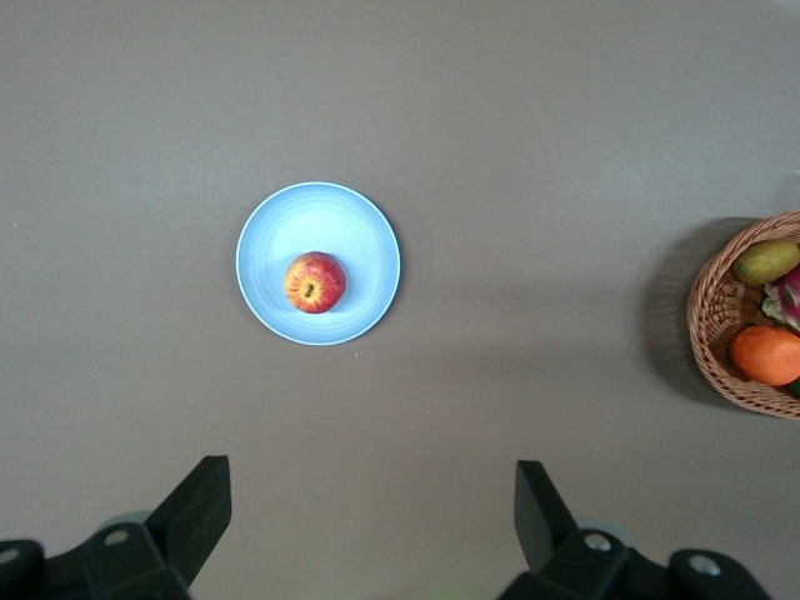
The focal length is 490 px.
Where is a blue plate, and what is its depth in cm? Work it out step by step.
Pixel: (315, 215)
Edges: (236, 263), (399, 263)
Size in pixels = 399 - 236 = 163 px
Physical size ≈ 20.0 cm
Distance from the camera = focal length * physical size / size in pixels = 490 * 20.0 / 163 = 60.1 cm
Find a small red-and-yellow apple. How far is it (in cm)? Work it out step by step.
Pixel: (315, 281)
Edges: (291, 304), (336, 260)
Size in pixels = sqrt((336 - 291)^2 + (304 - 260)^2) = 63 px
Physical size ≈ 7.3 cm
Distance from the camera = focal length * physical size / size in pixels = 490 * 7.3 / 63 = 56.8 cm
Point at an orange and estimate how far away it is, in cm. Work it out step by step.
Pixel: (765, 353)
Edges: (764, 325), (764, 383)
Size in pixels = 383 - 325 = 58 px
Physical size ≈ 6.9 cm
Distance from the camera = focal length * physical size / size in pixels = 490 * 6.9 / 58 = 58.3 cm
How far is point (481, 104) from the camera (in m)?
0.588
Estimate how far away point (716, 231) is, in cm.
61.5
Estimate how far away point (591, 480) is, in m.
0.666
